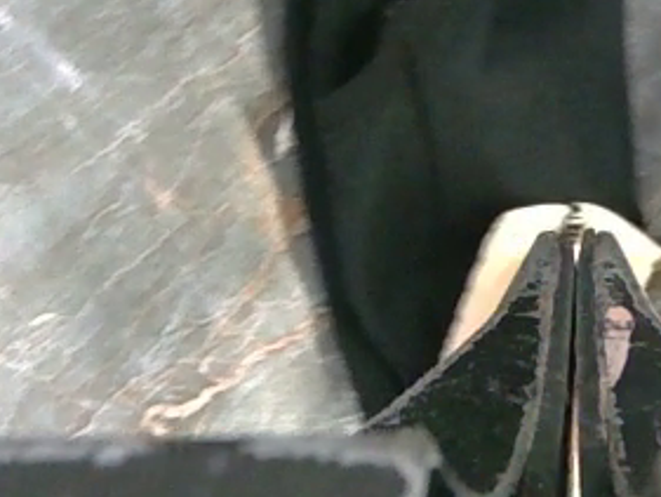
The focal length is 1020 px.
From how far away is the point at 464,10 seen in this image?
215 mm

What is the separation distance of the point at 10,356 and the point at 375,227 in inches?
2.76

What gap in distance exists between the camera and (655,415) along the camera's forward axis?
0.08m

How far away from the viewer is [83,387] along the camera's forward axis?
0.21 metres

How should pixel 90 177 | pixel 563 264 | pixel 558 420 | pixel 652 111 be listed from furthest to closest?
pixel 652 111
pixel 90 177
pixel 563 264
pixel 558 420

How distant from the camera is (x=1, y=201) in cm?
20.8

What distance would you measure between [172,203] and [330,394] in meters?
0.05

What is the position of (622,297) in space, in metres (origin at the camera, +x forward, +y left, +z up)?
(0.110, -0.032, -0.006)

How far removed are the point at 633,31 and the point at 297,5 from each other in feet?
0.28

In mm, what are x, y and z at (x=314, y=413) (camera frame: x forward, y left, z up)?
(226, 2, -34)

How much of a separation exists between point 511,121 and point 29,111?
0.309 ft

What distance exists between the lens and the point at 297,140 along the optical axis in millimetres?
220

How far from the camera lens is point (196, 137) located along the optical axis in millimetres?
216

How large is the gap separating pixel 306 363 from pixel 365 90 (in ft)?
0.19

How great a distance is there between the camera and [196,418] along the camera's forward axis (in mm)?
219

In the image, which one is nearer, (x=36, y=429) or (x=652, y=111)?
(x=36, y=429)

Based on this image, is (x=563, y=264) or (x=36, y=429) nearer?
(x=563, y=264)

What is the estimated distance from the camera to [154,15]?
0.21m

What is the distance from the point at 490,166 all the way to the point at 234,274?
0.06 m

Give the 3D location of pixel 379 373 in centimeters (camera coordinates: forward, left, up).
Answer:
(22.1, -1.1, -2.6)

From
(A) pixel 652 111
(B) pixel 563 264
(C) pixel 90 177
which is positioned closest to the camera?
(B) pixel 563 264

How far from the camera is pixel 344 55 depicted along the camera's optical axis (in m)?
0.21

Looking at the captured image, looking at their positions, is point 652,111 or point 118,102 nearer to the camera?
point 118,102
